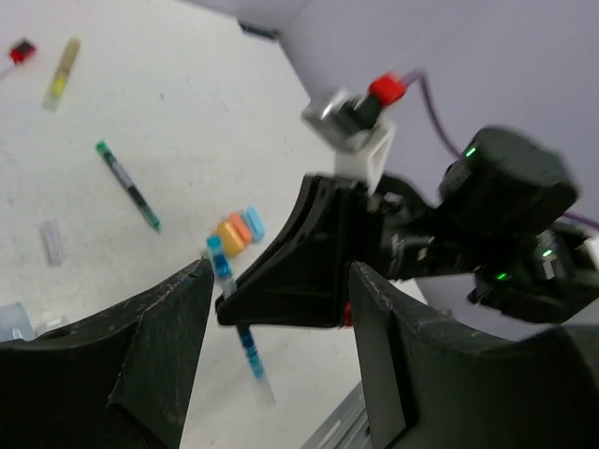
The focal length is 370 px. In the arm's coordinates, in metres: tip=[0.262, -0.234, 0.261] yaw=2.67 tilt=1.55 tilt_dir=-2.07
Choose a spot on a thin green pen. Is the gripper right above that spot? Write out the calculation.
Thin green pen: pixel (105, 152)
Going straight down, the gripper lands at: (83, 386)
Error right in the picture ≈ -0.059 m (measured in the arm's xy plane; from this camera angle, the point appears right of the landing spot)
Error up in the picture ≈ 0.235 m
Picture right, in the arm's axes = (cos(yaw), sin(yaw)) = (cos(2.67), sin(2.67)) = (-0.891, 0.454)
Picture up, in the arm's axes = (-sin(yaw), cos(yaw)) = (-0.454, -0.891)
Move = error right · picture right + error up · picture up = -0.059 · (-0.891, 0.454) + 0.235 · (-0.454, -0.891) = (-0.054, -0.236) m
Target = tip + move = (0.262, -0.234) + (-0.054, -0.236) = (0.208, -0.470) m
Length of the move = √((-0.054)² + (-0.236)²) = 0.242 m
Lined up (within 0.02 m)? 0.242 ≥ 0.02, so no
